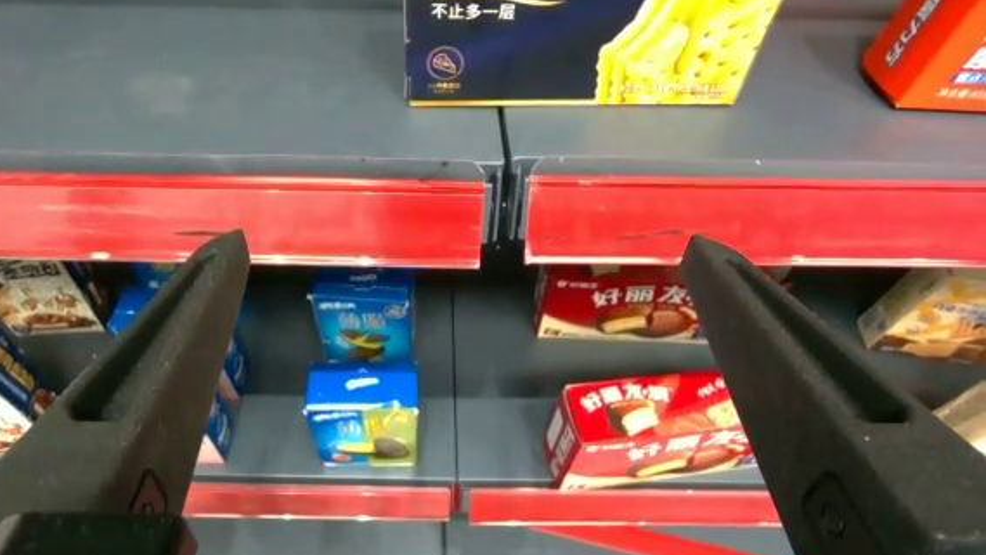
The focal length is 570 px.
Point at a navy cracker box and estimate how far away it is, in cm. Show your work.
Position in the image: (532, 28)
Opposite edges: (406, 31), (765, 31)
Span in the image = 765 - 406 = 359 px
Actual span ~ 15.7 cm
Depth = focal length * actual span / span in the image = 570 * 15.7 / 359 = 24.9 cm
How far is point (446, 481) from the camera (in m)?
0.568
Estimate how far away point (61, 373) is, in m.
0.631
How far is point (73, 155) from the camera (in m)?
0.255
